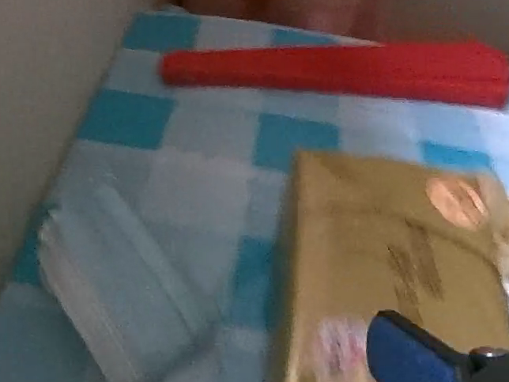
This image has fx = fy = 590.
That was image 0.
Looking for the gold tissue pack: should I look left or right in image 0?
right
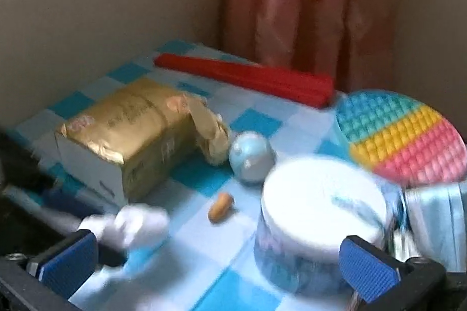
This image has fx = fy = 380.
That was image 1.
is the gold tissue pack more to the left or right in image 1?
left
